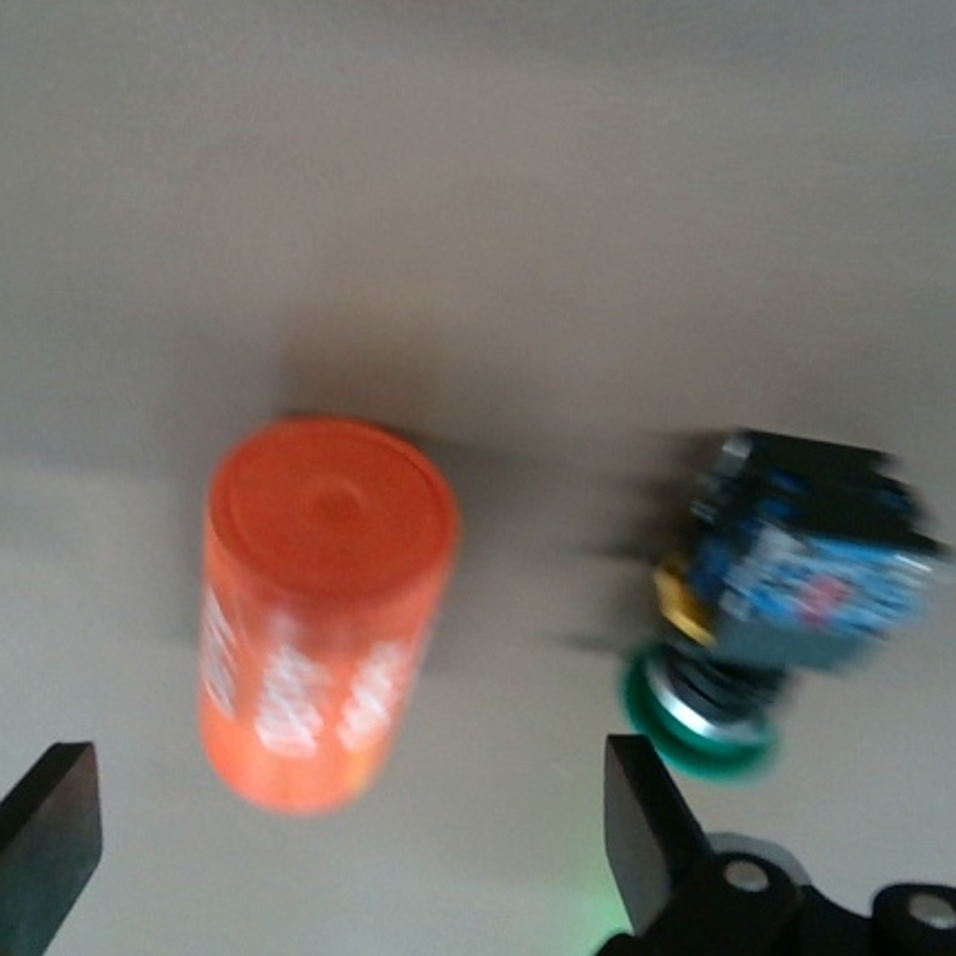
> Where does the button at column 781, row 604 lie vertically with respect to the gripper's line of approach, according to the wrist camera? Tell me briefly.
Looks like 0.030 metres up.
> how much do we translate the arm in the plane at right angles to the fingers to target the cylinder at column 327, row 613
Answer in a sentence.
It needs 0.004 metres left and 0.033 metres up.
> What side-to-side motion aligns the claw with the button at column 781, row 604? Tell me briefly.
0.081 metres right, approximately.
